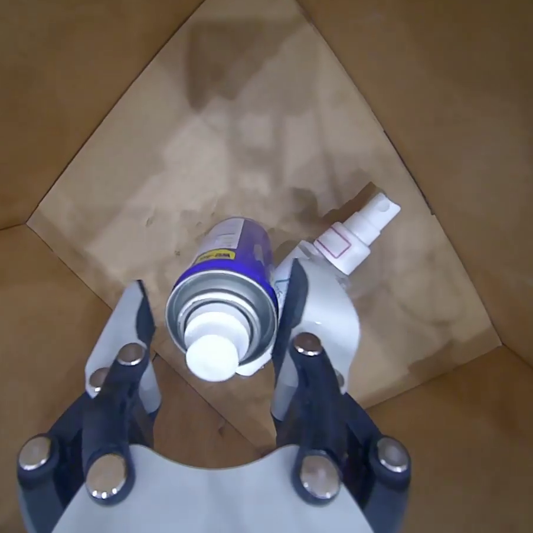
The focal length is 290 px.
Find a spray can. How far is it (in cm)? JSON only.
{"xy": [221, 313], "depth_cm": 9.1}
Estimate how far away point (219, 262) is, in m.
0.105
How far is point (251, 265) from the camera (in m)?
0.109
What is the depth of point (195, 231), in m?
0.195
